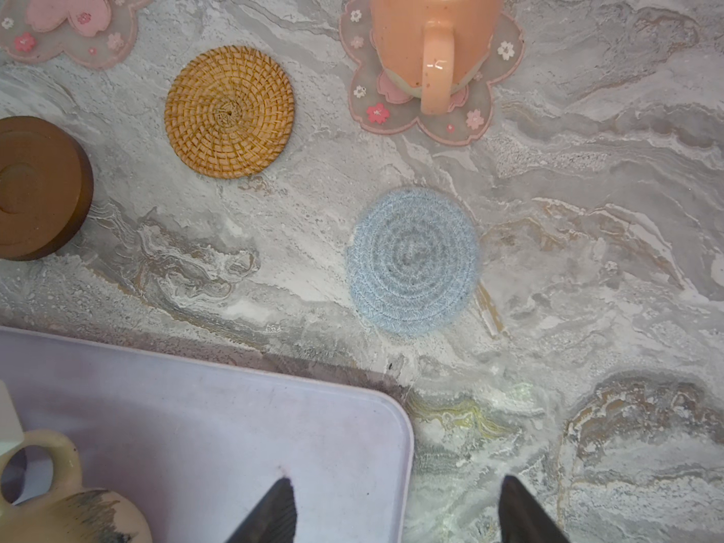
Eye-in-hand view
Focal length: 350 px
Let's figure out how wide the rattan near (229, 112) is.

About 10.8 centimeters, judging by the image.

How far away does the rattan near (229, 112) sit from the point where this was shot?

Around 28.5 centimeters.

